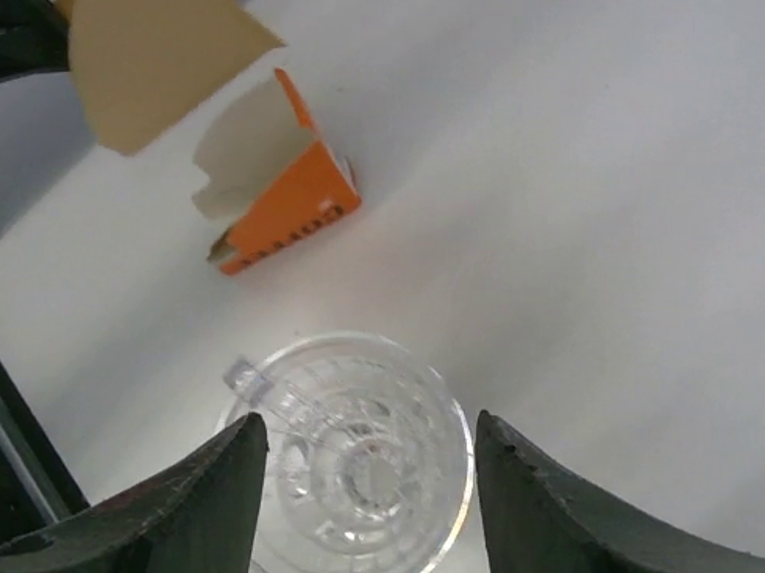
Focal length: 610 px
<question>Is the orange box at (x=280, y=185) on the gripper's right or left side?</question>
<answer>Left.</answer>
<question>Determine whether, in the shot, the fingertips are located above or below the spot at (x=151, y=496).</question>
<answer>Above.</answer>
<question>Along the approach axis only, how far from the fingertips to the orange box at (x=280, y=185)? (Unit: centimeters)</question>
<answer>About 26.0 centimeters.</answer>
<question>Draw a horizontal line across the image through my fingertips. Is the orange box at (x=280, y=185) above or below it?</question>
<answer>Above.</answer>
